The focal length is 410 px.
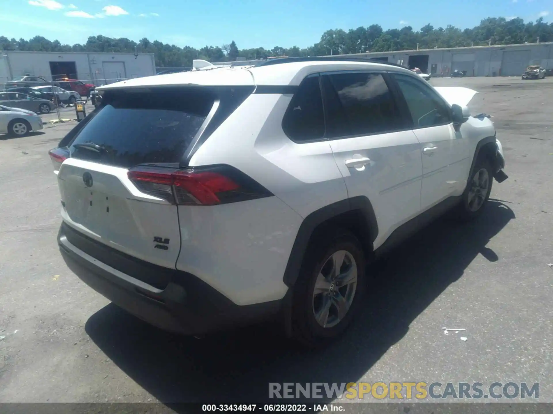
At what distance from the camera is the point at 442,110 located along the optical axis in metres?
4.24

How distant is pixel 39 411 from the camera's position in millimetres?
2518

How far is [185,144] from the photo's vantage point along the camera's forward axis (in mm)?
2271

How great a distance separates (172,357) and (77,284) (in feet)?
5.50

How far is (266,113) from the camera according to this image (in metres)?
2.47

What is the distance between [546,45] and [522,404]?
78.1m

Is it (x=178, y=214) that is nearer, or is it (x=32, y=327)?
(x=178, y=214)

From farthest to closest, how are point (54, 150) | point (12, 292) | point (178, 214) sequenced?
point (12, 292) > point (54, 150) > point (178, 214)

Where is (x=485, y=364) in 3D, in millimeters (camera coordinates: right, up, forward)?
(1382, -1047, 2748)

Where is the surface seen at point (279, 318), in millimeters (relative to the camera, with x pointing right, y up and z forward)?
(17, -689, 2568)

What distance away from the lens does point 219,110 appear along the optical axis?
234cm

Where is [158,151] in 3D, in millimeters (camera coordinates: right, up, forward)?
(-671, 319, 2359)

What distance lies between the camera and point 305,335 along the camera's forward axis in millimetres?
2760

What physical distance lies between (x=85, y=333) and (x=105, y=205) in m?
1.32

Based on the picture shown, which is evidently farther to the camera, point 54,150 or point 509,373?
point 54,150

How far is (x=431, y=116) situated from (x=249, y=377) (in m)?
2.93

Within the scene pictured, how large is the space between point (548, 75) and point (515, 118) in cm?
5311

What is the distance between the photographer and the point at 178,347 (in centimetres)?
305

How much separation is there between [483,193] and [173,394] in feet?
14.6

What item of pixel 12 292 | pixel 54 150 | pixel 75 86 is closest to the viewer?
pixel 54 150

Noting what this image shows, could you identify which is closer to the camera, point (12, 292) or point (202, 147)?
point (202, 147)

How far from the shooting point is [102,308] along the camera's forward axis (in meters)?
3.59

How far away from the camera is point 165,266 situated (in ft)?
7.44
